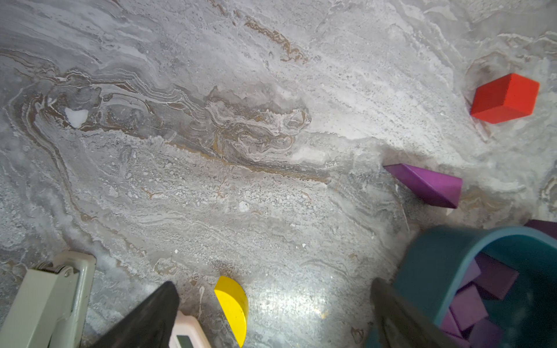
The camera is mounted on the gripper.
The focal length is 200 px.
<question>If your eyes travel up the frame, which of the red cube at (505,98) or the small purple brick at (497,277) is the final one they meet?</question>
<answer>the red cube</answer>
<question>From the wrist camera's view, if the gripper slides right, is it moving toward or away from the red cube at (505,98)?</question>
<answer>toward</answer>
<question>If this image were shown on a transparent display and viewed from its back, is the yellow half-disc to the right or left of the red cube at (505,98)?</question>
<answer>right</answer>
<question>If the wrist rolled 180 degrees so the camera is upside down, would the small purple brick at (497,277) show up to the left or right of the yellow half-disc?</question>
<answer>left</answer>
<question>If someone blew on the small purple brick at (497,277) from the side facing the middle of the photo, which way would it drift in the image, right or left?</question>
<answer>right</answer>
